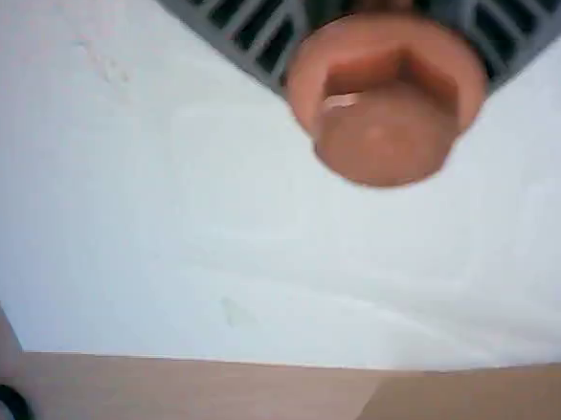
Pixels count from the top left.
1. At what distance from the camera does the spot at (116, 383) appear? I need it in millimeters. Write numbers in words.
Two hundred forty-one millimetres.
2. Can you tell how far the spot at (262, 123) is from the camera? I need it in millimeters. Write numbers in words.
Two hundred three millimetres.
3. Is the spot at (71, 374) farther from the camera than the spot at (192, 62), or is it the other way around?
The spot at (71, 374).
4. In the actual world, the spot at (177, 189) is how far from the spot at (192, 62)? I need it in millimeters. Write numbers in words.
Sixty-four millimetres.
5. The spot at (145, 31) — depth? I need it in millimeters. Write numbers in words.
One hundred ninety-six millimetres.
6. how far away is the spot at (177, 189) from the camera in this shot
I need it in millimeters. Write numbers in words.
Two hundred twenty-four millimetres.
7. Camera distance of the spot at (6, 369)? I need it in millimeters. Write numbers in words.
Two hundred twenty-six millimetres.
